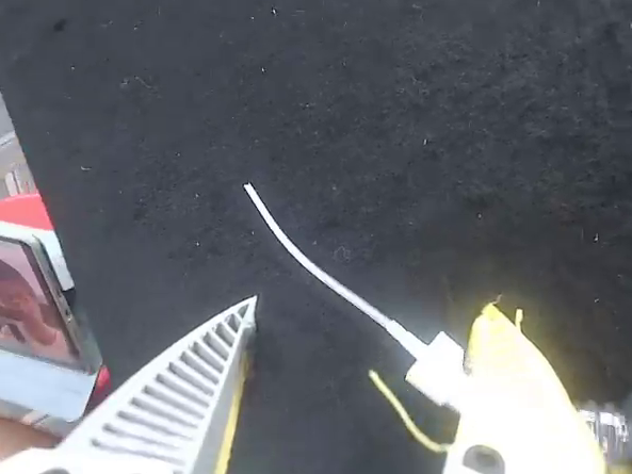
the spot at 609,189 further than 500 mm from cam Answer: No.
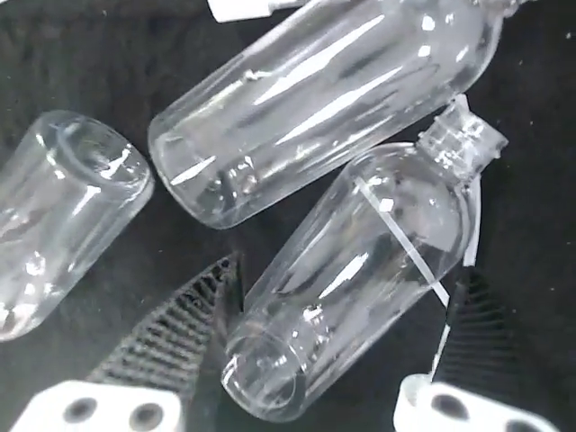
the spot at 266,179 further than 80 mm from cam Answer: Yes.
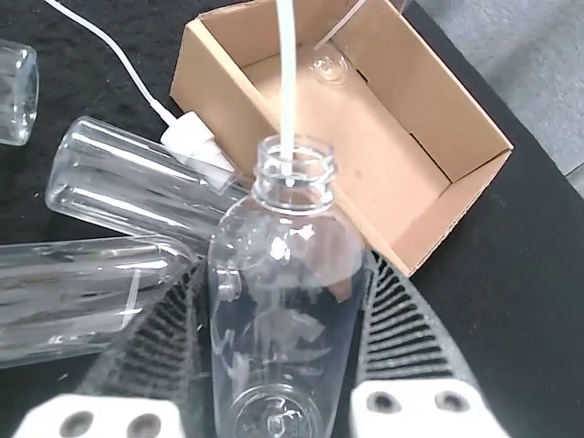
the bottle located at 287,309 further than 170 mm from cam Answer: No.
